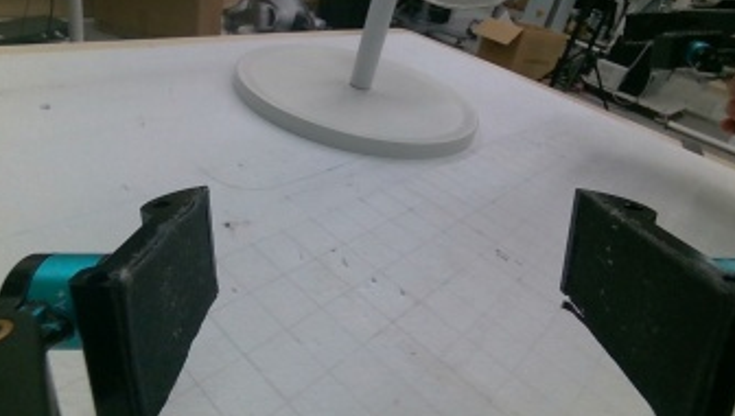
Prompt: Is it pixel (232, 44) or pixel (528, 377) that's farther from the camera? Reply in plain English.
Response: The farther one is pixel (232, 44).

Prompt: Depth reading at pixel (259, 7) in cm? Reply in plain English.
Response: Looks like 235.7 cm.

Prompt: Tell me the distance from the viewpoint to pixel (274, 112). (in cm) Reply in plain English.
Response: Roughly 32.9 cm from the viewpoint.

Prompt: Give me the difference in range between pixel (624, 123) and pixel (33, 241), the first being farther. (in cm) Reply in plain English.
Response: Roughly 35.9 cm.

